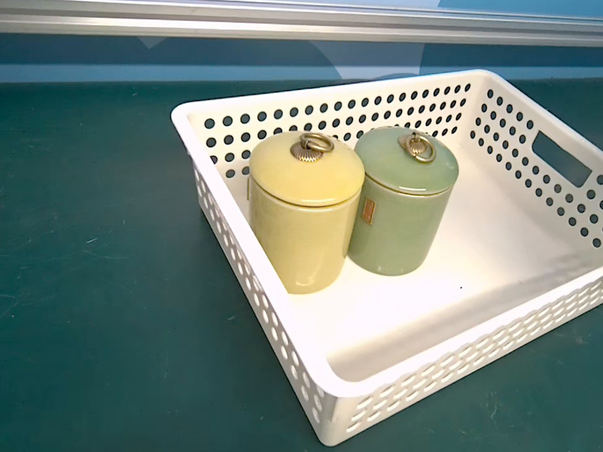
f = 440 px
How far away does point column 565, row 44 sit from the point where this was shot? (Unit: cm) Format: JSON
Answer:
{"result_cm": 59.8}
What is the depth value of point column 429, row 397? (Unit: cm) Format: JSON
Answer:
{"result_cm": 27.8}
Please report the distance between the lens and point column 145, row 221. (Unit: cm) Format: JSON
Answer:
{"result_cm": 36.9}
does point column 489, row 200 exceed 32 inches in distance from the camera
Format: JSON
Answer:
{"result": false}
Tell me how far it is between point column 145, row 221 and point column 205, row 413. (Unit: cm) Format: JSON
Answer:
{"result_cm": 16.5}
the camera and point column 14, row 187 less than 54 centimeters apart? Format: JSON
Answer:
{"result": true}
